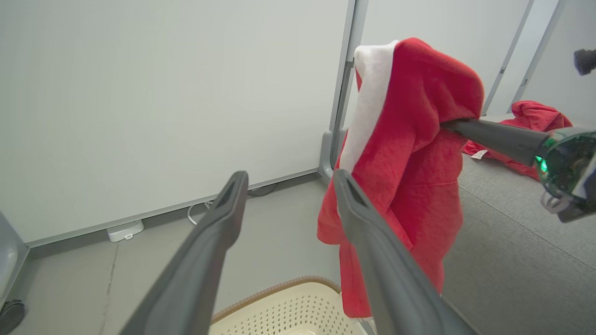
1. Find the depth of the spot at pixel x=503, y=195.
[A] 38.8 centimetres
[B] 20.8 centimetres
A
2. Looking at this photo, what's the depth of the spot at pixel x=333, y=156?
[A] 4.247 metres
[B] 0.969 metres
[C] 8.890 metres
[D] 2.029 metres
B
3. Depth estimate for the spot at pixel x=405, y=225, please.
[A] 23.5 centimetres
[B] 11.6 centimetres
A
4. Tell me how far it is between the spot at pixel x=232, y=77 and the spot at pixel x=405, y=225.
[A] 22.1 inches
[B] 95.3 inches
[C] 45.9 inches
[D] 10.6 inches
A
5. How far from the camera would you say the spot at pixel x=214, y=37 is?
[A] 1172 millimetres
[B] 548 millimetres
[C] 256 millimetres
B
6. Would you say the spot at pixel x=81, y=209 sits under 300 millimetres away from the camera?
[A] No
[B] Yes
A
